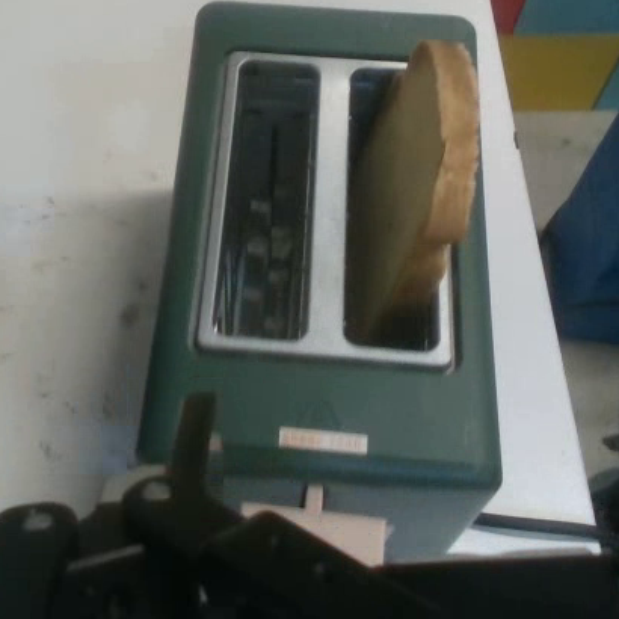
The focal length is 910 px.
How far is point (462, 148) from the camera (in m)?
0.32
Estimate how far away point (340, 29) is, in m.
0.41
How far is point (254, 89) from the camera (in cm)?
41.1
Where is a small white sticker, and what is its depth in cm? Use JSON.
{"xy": [299, 438], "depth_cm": 31.3}
